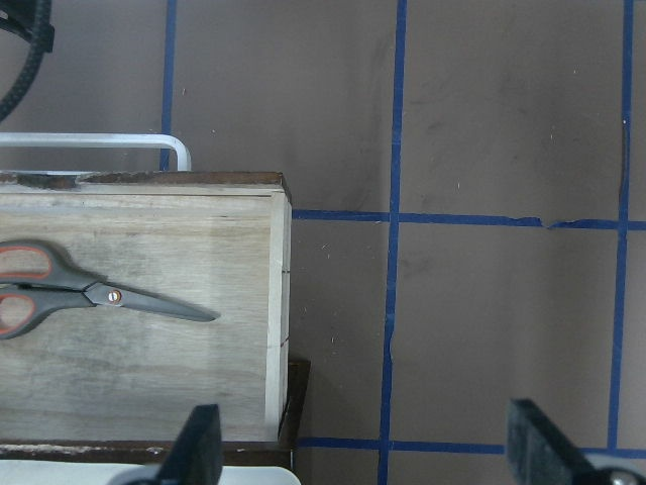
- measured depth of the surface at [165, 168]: 502mm
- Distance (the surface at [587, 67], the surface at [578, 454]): 498mm
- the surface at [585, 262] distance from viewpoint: 496mm
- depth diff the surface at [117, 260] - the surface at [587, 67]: -122mm
